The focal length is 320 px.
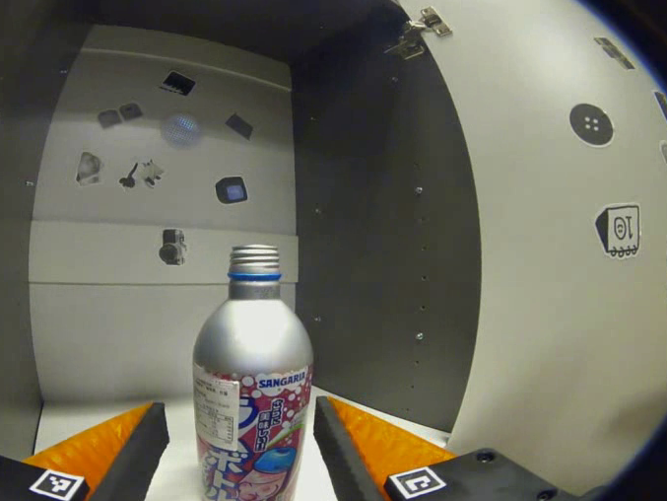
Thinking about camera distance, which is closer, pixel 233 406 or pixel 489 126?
pixel 233 406

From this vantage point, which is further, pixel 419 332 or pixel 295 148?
pixel 295 148

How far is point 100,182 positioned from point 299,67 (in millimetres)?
386

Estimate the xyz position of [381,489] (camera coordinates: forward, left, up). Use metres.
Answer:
(0.072, -0.023, -0.082)

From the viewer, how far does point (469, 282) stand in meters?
0.266

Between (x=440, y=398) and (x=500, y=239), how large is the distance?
6.89 inches

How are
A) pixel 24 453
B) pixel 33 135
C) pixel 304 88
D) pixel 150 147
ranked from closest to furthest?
pixel 24 453 → pixel 33 135 → pixel 150 147 → pixel 304 88

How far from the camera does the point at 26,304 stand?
19.4 centimetres

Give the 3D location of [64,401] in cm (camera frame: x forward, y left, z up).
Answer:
(22.2, 28.7, -19.8)

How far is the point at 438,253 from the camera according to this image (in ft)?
0.962

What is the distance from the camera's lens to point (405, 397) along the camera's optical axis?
0.303m

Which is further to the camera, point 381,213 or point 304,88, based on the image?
point 304,88

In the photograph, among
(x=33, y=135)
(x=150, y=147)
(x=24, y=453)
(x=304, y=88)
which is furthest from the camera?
(x=304, y=88)

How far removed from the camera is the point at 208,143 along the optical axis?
0.373m

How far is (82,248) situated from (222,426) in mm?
267

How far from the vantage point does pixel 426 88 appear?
0.964ft

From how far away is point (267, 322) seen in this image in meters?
0.142

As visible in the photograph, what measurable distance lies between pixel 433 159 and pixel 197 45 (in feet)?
1.293

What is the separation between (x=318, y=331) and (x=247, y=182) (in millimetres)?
244

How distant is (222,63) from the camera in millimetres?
392

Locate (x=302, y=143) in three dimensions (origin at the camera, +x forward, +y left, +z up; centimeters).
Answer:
(45.2, 3.8, 18.1)

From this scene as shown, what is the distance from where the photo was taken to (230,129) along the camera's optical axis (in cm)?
39.6

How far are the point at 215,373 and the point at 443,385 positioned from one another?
0.766ft
